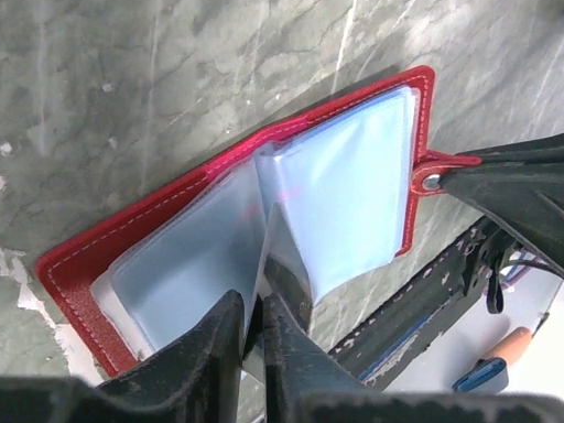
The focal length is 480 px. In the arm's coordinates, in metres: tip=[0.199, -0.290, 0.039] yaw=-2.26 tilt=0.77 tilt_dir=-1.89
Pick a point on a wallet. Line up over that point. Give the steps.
Wallet: pixel (131, 278)
Where the gripper would land: (204, 259)
Error right in the picture: about -0.025 m
Error up in the picture: about 0.004 m
Picture right, in the arm's axes = (cos(yaw), sin(yaw)) = (cos(-2.26), sin(-2.26)) = (-0.636, -0.772)
Picture up, in the arm's axes = (-sin(yaw), cos(yaw)) = (0.772, -0.636)
Move = error right * picture right + error up * picture up = -0.025 * (-0.636, -0.772) + 0.004 * (0.772, -0.636) = (0.019, 0.017) m
New position = tip + move = (0.199, -0.290) + (0.019, 0.017) = (0.218, -0.273) m
Distance to move = sqrt(0.019^2 + 0.017^2) = 0.025 m
Lined up before the move (within 0.02 m)? 0.025 >= 0.02, so no
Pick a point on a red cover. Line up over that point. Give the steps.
Red cover: pixel (76, 261)
Where the gripper would land: (204, 259)
Error right in the picture: about -0.039 m
Error up in the picture: about 0.014 m
Picture right, in the arm's axes = (cos(yaw), sin(yaw)) = (cos(-2.26), sin(-2.26)) = (-0.636, -0.772)
Picture up, in the arm's axes = (-sin(yaw), cos(yaw)) = (0.772, -0.636)
Move = error right * picture right + error up * picture up = -0.039 * (-0.636, -0.772) + 0.014 * (0.772, -0.636) = (0.036, 0.021) m
New position = tip + move = (0.199, -0.290) + (0.036, 0.021) = (0.235, -0.269) m
Distance to move = sqrt(0.036^2 + 0.021^2) = 0.042 m
Lined up before the move (within 0.02 m)? 0.042 >= 0.02, so no
